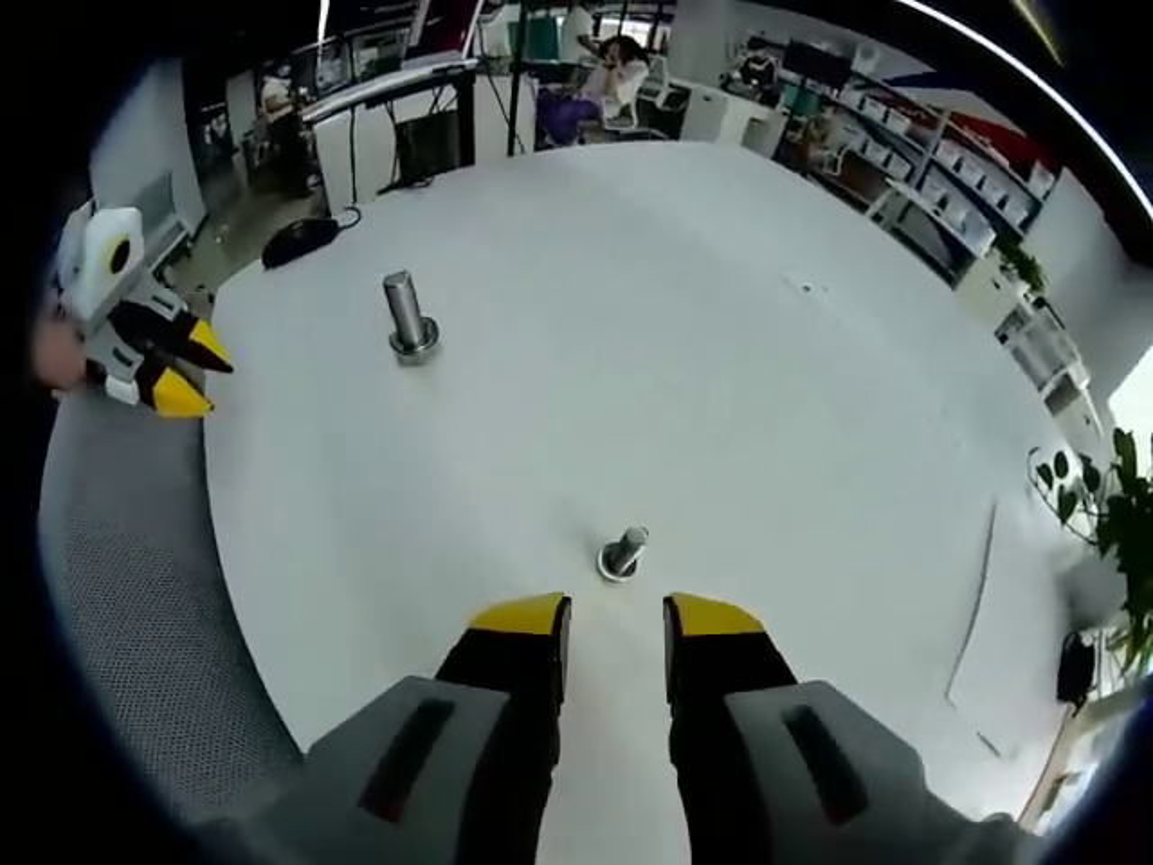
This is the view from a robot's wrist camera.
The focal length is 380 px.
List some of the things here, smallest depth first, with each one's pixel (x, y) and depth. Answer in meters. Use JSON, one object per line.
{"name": "silver metal bolt", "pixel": [617, 561], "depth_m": 0.179}
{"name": "silver metal bolt", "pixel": [417, 334], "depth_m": 0.232}
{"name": "white desk", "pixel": [615, 379], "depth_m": 0.259}

